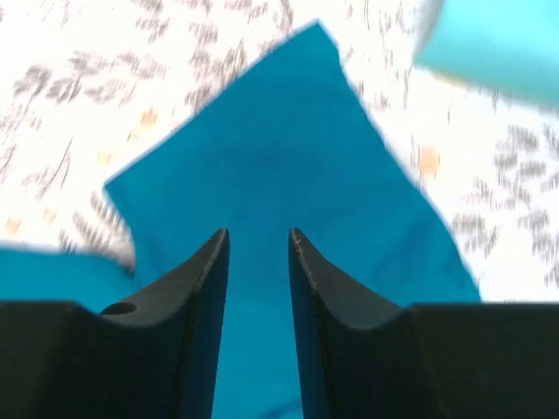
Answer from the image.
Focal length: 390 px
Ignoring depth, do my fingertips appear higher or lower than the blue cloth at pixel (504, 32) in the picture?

lower

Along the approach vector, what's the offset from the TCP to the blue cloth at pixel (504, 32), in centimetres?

9.5cm

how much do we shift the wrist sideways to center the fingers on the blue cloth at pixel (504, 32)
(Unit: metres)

0.118m right

